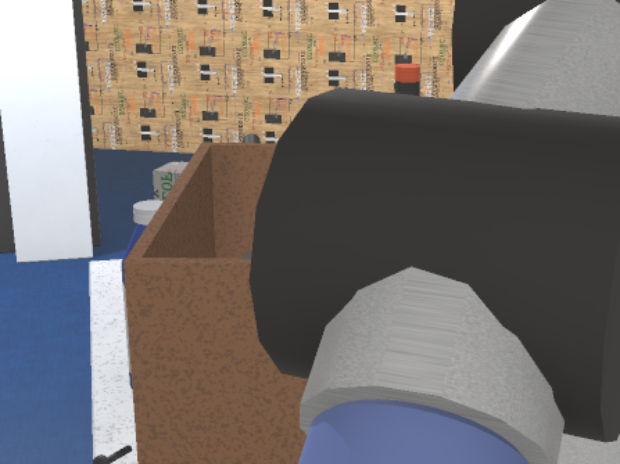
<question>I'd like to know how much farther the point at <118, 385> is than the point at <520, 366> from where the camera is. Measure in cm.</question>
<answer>68.4 centimeters</answer>
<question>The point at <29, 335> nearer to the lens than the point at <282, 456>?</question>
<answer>no</answer>
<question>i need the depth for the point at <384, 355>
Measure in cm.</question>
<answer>29.0 centimeters</answer>
